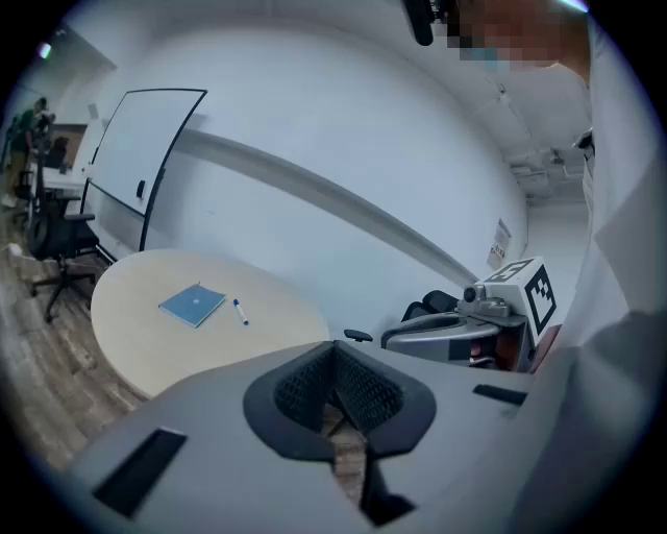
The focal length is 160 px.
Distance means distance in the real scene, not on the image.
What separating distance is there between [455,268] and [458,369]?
2003 mm

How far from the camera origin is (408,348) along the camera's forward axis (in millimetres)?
123

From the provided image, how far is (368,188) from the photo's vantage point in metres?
1.039

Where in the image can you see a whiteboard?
(152, 156)

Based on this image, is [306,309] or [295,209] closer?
[306,309]

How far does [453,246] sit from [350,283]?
3.462 feet

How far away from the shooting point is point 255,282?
0.925 metres

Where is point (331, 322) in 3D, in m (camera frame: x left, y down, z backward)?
(0.020, 0.527, -1.388)

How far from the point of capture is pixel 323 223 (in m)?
1.196

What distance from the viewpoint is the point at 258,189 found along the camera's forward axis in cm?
104.8

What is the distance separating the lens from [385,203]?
1.084m

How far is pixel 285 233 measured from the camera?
1.153 metres

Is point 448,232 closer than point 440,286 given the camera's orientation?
Yes

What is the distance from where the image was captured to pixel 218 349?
367 millimetres

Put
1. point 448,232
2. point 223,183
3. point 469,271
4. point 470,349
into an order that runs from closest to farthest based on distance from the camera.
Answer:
1. point 470,349
2. point 223,183
3. point 448,232
4. point 469,271

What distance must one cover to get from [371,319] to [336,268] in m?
0.641

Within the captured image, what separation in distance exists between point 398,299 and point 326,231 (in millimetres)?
969

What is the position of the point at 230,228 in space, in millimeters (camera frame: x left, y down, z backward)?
(791, -279, -1064)
